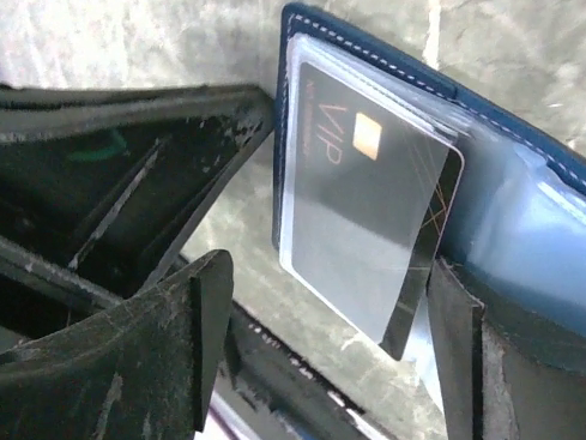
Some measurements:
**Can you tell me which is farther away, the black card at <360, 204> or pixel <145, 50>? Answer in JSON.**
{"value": "pixel <145, 50>"}

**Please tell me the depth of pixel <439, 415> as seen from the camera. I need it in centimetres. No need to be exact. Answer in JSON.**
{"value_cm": 19}

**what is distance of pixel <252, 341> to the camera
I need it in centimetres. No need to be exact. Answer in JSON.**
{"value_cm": 31}

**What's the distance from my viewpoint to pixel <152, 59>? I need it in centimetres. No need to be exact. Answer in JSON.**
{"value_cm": 24}

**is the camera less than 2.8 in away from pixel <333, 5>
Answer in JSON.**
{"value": false}

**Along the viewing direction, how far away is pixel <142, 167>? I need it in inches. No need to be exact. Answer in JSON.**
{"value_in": 7}

